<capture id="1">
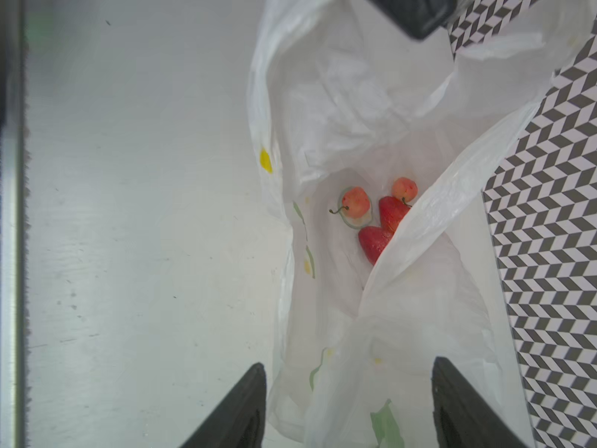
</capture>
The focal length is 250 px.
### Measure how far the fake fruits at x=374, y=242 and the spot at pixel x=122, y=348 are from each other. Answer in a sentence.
They're about 0.304 metres apart.

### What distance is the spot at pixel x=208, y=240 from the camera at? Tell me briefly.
Looks like 0.309 metres.

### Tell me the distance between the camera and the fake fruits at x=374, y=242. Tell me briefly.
Maybe 0.351 metres.

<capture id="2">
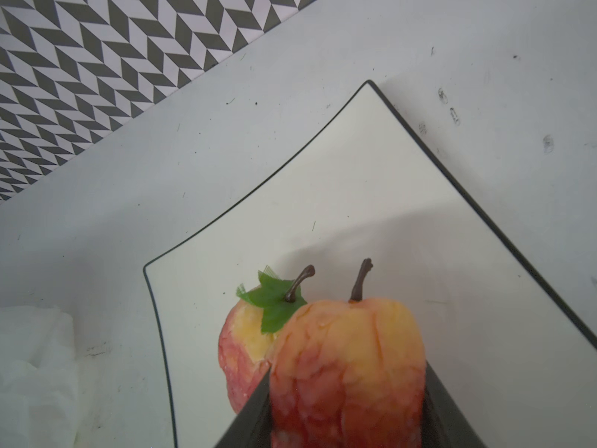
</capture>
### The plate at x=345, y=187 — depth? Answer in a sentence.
The depth is 0.164 metres.

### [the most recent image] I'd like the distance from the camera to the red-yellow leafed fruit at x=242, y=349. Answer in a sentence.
It's 0.109 metres away.

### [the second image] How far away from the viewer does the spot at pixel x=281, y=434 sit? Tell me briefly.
Approximately 0.070 metres.

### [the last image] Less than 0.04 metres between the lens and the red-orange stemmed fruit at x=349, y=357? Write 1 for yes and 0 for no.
0

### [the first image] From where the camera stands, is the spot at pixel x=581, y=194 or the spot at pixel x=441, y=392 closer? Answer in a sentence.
That would be the spot at pixel x=441, y=392.

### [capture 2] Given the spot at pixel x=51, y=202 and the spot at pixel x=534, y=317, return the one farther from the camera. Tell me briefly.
The spot at pixel x=51, y=202, by depth.

